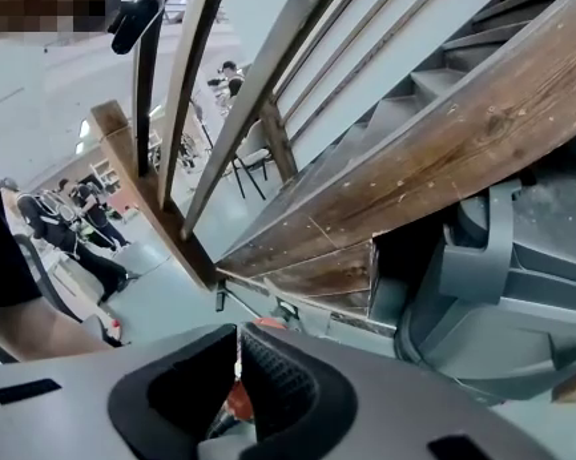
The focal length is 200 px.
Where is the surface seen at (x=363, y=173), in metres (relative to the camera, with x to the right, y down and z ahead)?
(0.184, -0.132, 0.474)

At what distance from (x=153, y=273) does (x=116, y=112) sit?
1.633m

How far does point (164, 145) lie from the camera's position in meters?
0.581

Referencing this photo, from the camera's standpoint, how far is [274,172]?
262.3cm

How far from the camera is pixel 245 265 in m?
1.124

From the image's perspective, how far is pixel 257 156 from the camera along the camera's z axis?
7.103ft

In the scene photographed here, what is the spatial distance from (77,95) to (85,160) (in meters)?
1.748

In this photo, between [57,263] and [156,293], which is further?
[156,293]

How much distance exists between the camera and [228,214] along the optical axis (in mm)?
2341

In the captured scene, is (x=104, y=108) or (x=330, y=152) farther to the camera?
(x=330, y=152)

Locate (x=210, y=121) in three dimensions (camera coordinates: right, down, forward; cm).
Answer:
(-136.4, -205.1, 324.1)

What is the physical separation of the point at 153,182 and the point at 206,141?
2.976 meters

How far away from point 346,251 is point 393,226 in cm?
18.5

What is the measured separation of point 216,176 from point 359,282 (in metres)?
0.628

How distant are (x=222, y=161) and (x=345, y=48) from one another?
1576mm

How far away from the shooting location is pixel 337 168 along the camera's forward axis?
91.0cm

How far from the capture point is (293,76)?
5.188 feet

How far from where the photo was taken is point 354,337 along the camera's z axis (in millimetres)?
939

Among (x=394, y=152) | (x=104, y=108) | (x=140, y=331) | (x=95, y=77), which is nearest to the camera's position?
(x=394, y=152)

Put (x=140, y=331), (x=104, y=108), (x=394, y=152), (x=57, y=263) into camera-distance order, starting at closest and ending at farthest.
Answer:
(x=394, y=152) → (x=104, y=108) → (x=57, y=263) → (x=140, y=331)

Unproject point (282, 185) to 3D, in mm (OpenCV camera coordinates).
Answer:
(-54, -534, 2386)

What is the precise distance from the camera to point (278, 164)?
219.4cm

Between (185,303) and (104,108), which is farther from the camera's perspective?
(185,303)
